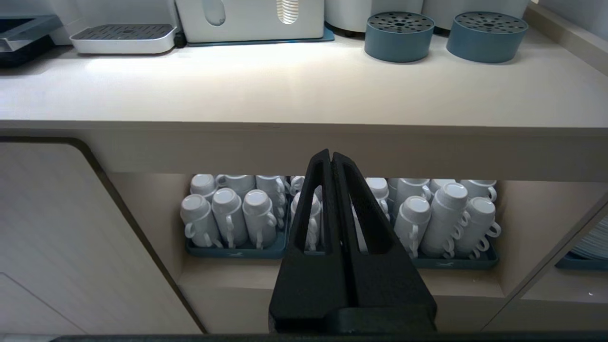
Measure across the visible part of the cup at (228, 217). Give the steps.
True span ~ 6.8 cm
Opposite edges: (216, 220), (243, 215)
Span in the image = sqrt((243 - 216)**2 + (220 - 215)**2) = 27 px
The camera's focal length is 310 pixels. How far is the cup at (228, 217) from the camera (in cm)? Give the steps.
Depth = focal length * true span / span in the image = 310 * 6.8 / 27 = 78.1 cm
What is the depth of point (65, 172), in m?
0.492
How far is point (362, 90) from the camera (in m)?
0.475
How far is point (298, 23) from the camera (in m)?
0.613
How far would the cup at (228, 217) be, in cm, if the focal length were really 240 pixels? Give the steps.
Depth = focal length * true span / span in the image = 240 * 6.8 / 27 = 60.4 cm
